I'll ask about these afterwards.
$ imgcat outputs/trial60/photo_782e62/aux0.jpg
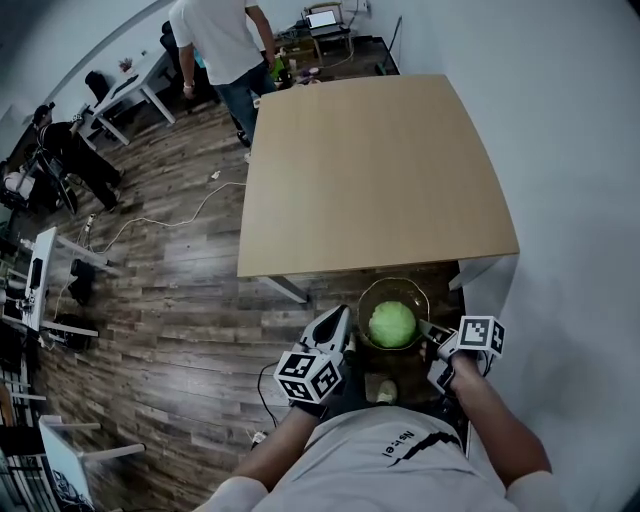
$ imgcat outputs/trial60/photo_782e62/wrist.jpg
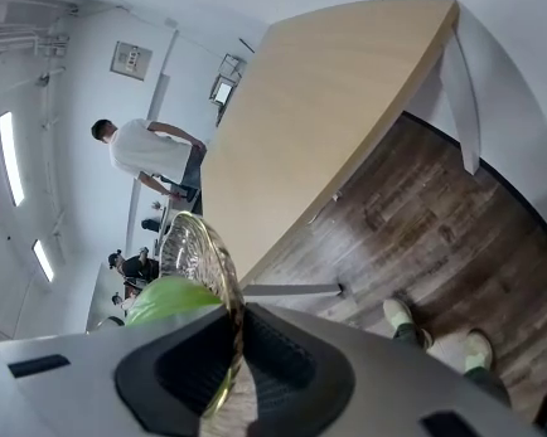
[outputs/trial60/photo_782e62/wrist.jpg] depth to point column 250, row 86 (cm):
78.4
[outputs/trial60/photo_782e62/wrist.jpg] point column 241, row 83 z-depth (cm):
90.5
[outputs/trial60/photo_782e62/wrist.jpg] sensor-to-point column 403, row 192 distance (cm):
88.2
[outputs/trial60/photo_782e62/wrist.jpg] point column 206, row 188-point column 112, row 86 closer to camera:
point column 206, row 188
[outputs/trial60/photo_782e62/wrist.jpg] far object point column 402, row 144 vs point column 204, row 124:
point column 204, row 124
